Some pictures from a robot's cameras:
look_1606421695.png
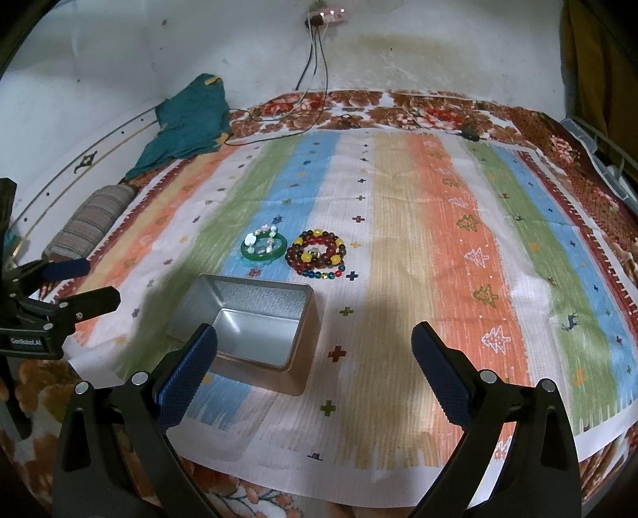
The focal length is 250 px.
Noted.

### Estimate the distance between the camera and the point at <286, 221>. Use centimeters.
42.4 cm

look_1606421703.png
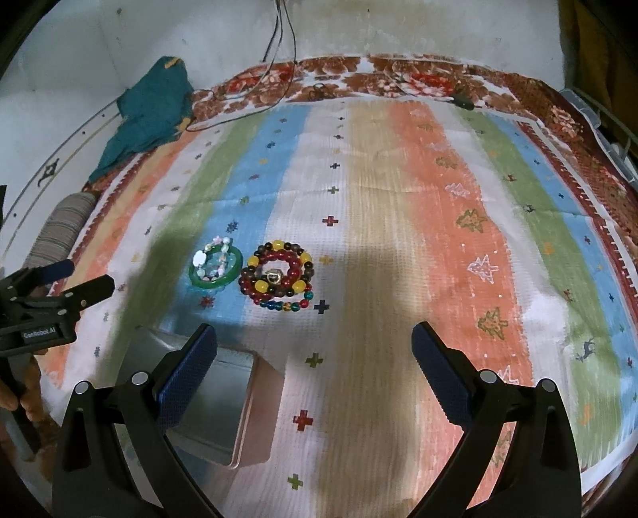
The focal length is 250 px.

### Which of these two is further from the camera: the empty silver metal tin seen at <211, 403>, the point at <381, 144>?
the point at <381, 144>

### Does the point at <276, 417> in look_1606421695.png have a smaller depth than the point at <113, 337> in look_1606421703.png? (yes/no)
yes

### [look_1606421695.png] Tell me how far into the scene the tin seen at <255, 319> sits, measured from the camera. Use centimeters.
29.3 cm

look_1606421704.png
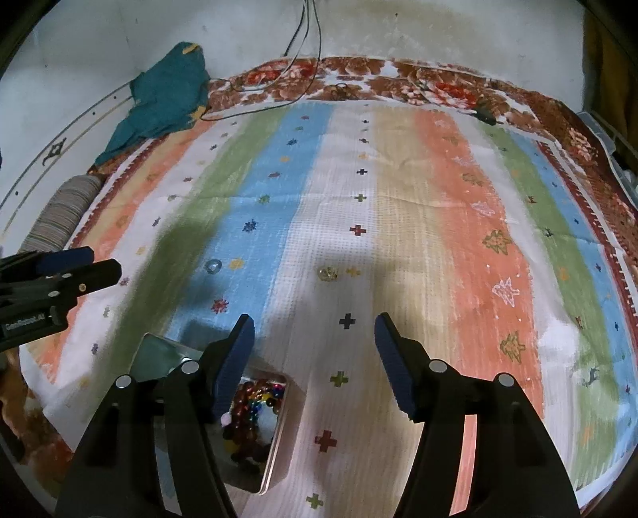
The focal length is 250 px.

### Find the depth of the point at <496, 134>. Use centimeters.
44.1 cm

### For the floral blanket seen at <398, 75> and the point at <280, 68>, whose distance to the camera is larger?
the point at <280, 68>

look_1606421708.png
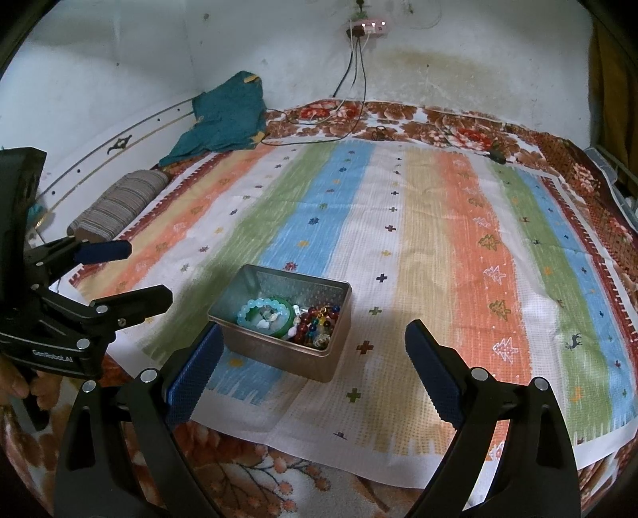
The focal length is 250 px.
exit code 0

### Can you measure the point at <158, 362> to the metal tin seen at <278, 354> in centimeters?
17.8 cm

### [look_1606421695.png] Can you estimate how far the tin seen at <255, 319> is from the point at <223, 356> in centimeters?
10.2 cm

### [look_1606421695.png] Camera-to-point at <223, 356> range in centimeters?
19.2 cm

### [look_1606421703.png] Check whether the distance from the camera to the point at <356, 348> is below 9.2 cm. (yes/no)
no

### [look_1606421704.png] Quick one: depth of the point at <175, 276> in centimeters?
28.5 cm

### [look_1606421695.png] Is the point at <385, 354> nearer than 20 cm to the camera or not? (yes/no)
no

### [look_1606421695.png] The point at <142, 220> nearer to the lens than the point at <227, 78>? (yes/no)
yes

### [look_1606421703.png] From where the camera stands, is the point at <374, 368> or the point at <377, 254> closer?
the point at <374, 368>

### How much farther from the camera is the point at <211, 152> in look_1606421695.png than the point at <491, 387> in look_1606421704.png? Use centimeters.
71.2 cm

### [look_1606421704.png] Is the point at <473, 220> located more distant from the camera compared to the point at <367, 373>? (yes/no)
yes

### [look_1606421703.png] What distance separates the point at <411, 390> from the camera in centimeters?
18.4 cm

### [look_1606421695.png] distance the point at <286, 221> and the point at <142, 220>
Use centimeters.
42.6 cm

